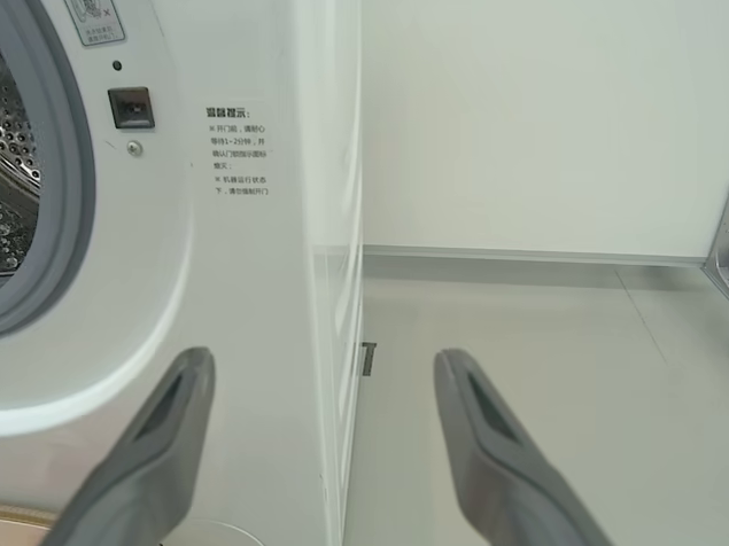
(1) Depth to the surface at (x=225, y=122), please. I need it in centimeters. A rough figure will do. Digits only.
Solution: 26
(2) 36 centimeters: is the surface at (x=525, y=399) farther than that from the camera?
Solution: Yes.
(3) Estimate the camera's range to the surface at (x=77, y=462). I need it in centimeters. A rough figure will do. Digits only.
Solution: 39
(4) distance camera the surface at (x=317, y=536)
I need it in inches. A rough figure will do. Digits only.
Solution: 17
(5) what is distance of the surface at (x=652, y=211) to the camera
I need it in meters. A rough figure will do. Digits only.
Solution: 0.92
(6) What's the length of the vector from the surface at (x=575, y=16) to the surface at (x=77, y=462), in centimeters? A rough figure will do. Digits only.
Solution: 77
